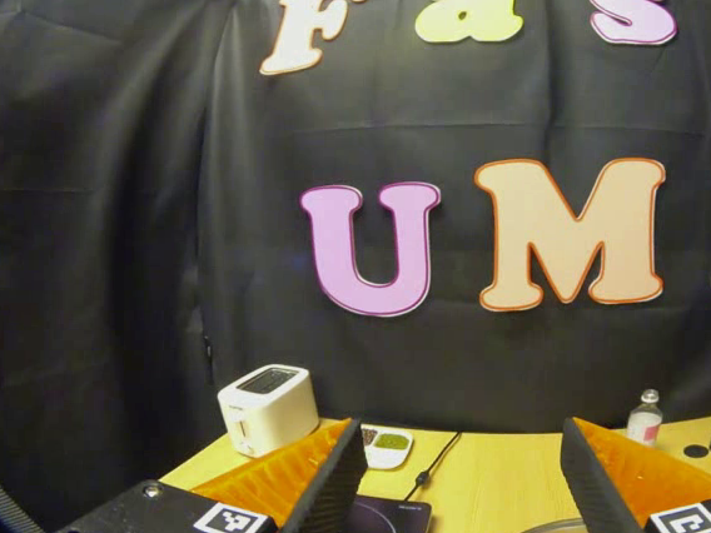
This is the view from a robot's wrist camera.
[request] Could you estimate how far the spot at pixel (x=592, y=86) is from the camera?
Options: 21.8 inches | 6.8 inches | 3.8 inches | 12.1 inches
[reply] 21.8 inches
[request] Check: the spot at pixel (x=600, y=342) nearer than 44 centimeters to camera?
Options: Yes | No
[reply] No
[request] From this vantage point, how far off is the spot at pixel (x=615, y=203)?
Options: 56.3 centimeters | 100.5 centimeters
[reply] 56.3 centimeters
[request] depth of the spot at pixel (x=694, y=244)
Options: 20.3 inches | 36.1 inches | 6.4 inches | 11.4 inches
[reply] 20.3 inches
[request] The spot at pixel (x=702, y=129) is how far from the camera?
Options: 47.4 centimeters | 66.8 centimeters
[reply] 47.4 centimeters
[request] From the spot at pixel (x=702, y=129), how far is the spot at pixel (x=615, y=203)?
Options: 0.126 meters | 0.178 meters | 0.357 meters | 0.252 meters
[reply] 0.252 meters
